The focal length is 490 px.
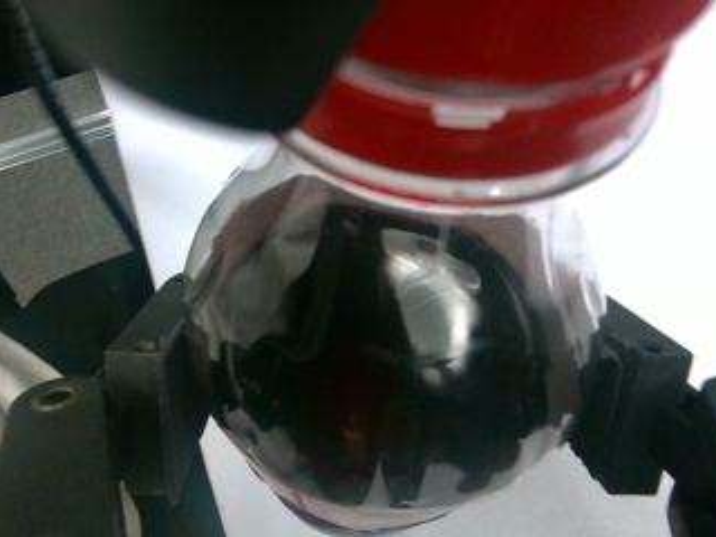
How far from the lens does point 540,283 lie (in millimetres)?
75

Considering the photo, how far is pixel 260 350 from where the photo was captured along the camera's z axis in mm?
73

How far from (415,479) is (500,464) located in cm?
1.4

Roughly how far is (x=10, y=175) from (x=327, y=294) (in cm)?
124.3

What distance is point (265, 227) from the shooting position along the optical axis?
75 millimetres

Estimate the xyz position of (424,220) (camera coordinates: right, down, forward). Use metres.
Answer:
(0.009, -0.007, 0.070)

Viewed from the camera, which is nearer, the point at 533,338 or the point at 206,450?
the point at 533,338

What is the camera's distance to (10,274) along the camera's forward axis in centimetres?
89.2

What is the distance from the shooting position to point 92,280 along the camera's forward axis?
0.354 meters

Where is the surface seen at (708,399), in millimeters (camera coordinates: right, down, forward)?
(50, 19, 72)

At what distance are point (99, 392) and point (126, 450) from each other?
0.038 feet

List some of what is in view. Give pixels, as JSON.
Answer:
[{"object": "glossy clear plastic bottle", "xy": [390, 370]}]

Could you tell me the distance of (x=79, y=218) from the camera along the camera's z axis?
37.67 inches

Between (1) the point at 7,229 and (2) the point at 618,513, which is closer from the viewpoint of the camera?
(2) the point at 618,513

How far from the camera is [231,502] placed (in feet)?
0.627

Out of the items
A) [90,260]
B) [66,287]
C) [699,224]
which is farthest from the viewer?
[90,260]

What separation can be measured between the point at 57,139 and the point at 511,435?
4.188 feet

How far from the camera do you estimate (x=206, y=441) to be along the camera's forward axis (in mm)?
204
